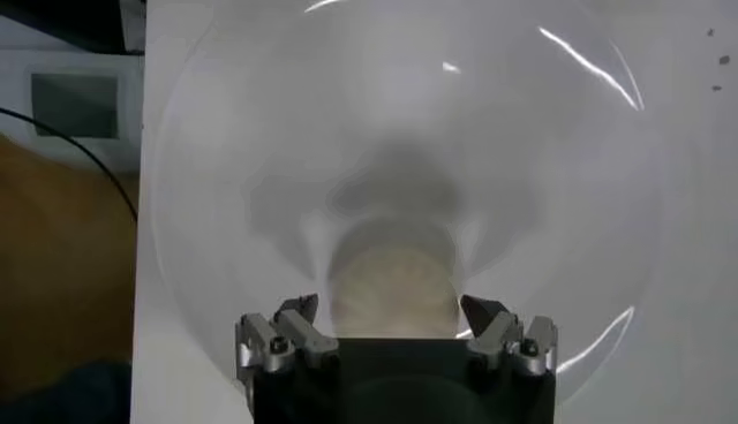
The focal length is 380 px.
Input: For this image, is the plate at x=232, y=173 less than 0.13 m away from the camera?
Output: No.
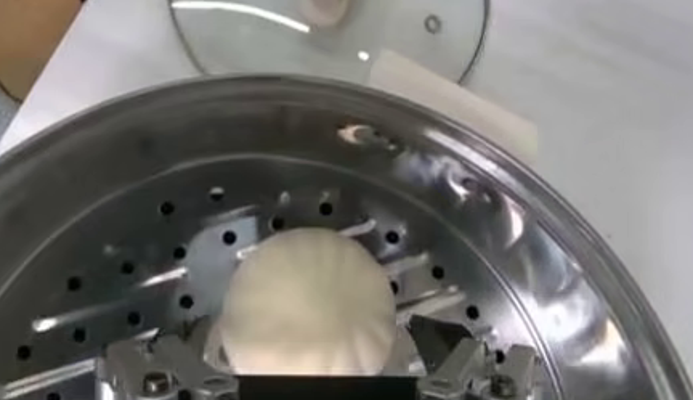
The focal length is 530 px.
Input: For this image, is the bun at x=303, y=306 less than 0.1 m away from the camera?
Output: No.
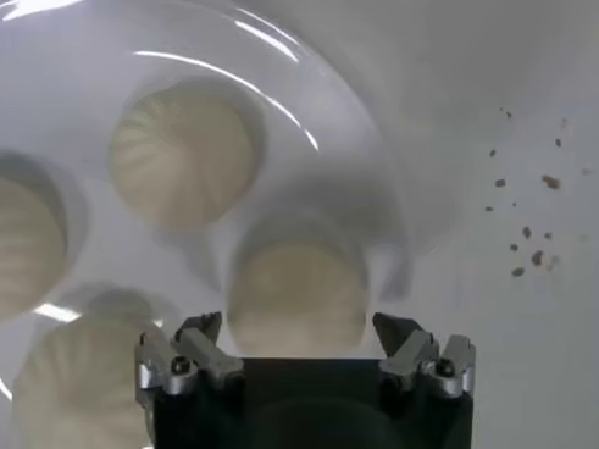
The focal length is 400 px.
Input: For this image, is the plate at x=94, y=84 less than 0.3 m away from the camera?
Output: Yes.
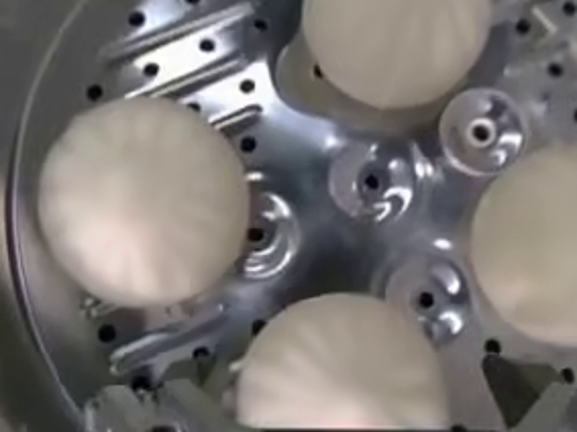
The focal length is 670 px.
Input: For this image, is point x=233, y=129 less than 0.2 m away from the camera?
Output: No.
